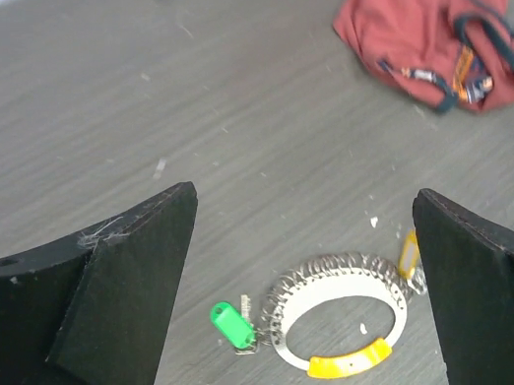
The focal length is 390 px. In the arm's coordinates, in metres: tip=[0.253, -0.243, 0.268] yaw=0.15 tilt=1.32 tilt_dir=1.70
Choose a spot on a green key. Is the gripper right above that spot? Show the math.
Green key: pixel (226, 318)
Spot straight below the gripper: (292, 277)
Error right in the picture ≈ -0.060 m
Error up in the picture ≈ -0.037 m
Picture right, in the arm's axes = (cos(yaw), sin(yaw)) = (cos(0.15), sin(0.15)) = (0.989, 0.149)
Picture up, in the arm's axes = (-sin(yaw), cos(yaw)) = (-0.149, 0.989)
Move = error right · picture right + error up · picture up = -0.060 · (0.989, 0.149) + (-0.037) · (-0.149, 0.989) = (-0.054, -0.046) m
Goal = tip + move = (0.253, -0.243) + (-0.054, -0.046) = (0.199, -0.289) m
Length of the move = √((-0.054)² + (-0.046)²) = 0.071 m
Lined up (within 0.02 m)? 0.071 ≥ 0.02, so no
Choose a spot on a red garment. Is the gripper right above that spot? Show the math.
Red garment: pixel (421, 20)
Spot straight below the gripper: (292, 277)
Error right in the picture ≈ 0.157 m
Error up in the picture ≈ 0.311 m
Picture right, in the arm's axes = (cos(yaw), sin(yaw)) = (cos(0.15), sin(0.15)) = (0.989, 0.149)
Picture up, in the arm's axes = (-sin(yaw), cos(yaw)) = (-0.149, 0.989)
Move = error right · picture right + error up · picture up = 0.157 · (0.989, 0.149) + 0.311 · (-0.149, 0.989) = (0.109, 0.331) m
Goal = tip + move = (0.253, -0.243) + (0.109, 0.331) = (0.362, 0.088) m
Length of the move = √(0.109² + 0.331²) = 0.348 m
Lined up (within 0.02 m)? 0.348 ≥ 0.02, so no
